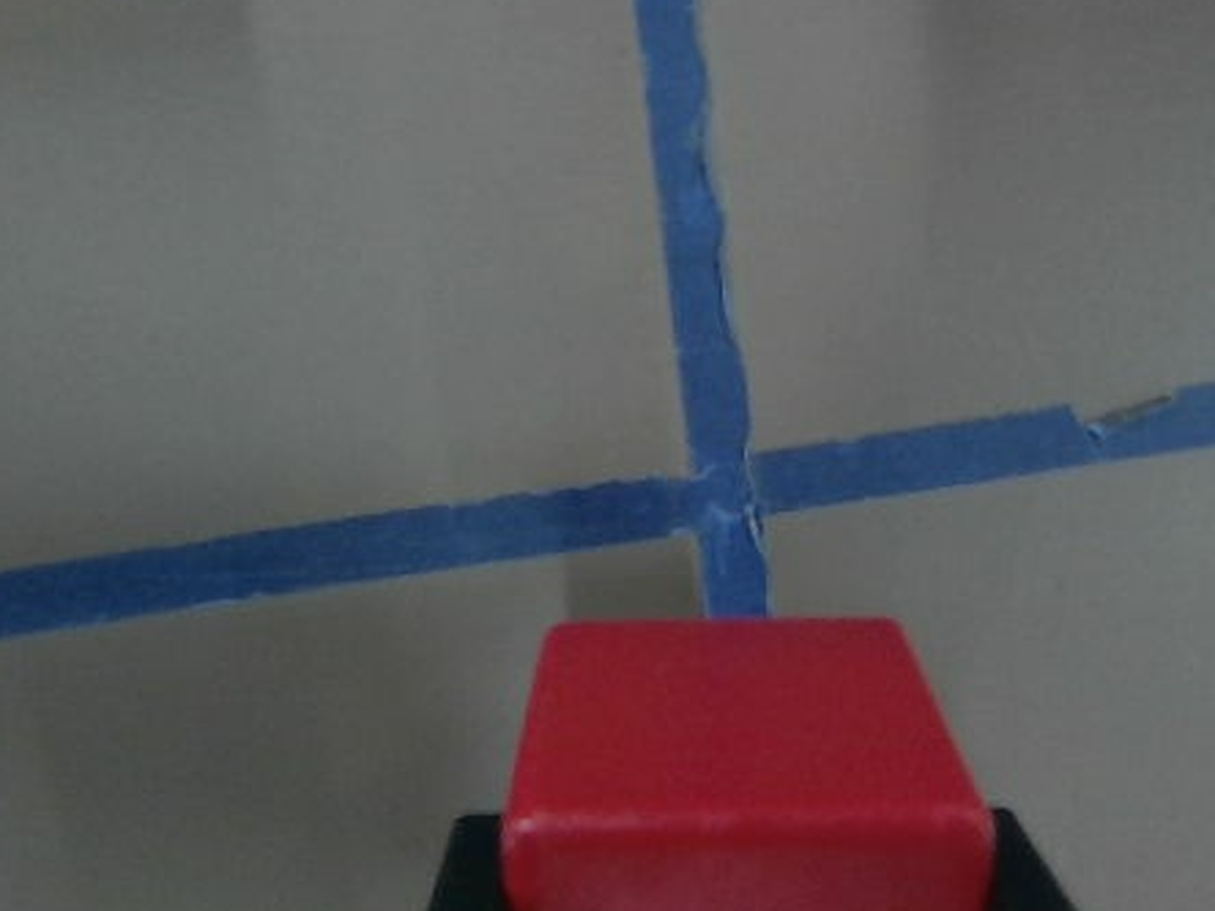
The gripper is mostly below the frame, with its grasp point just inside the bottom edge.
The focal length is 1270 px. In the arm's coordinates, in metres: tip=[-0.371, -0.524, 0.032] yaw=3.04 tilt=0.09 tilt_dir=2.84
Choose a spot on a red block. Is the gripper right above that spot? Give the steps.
Red block: pixel (748, 846)
Spot straight below the gripper: (729, 881)
Error right in the picture ≈ -0.002 m
Error up in the picture ≈ 0.016 m
Picture right, in the arm's axes = (cos(yaw), sin(yaw)) = (cos(3.04), sin(3.04)) = (-0.995, 0.101)
Picture up, in the arm's axes = (-sin(yaw), cos(yaw)) = (-0.101, -0.995)
Move = error right · picture right + error up · picture up = -0.002 · (-0.995, 0.101) + 0.016 · (-0.101, -0.995) = (0.000, -0.016) m
New position = tip + move = (-0.371, -0.524) + (0.000, -0.016) = (-0.371, -0.540) m
Distance to move = √(0.000² + (-0.016)²) = 0.016 m
Lined up (within 0.02 m)? 0.016 < 0.02, so yes
